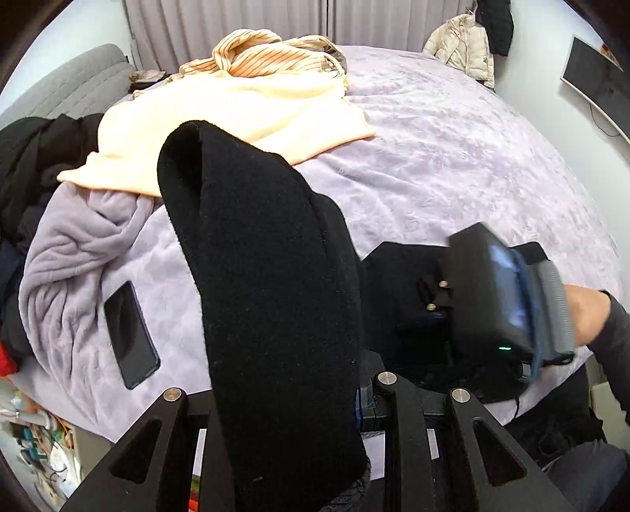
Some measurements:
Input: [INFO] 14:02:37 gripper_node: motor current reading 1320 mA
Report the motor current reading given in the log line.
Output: 1320 mA
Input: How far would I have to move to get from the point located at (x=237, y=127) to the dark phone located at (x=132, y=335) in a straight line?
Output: 412 mm
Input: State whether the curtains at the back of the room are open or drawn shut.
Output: Drawn shut
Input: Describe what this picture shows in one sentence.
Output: A black gripper holds up a dark piece of fabric in front of a bed with a pale purple cover, with clothes and a phone lying on it and a person's arm with a handheld device at the right.
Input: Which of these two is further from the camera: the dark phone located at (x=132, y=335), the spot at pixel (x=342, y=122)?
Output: the spot at pixel (x=342, y=122)
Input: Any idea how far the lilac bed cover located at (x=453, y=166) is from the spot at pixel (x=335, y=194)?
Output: 268 mm
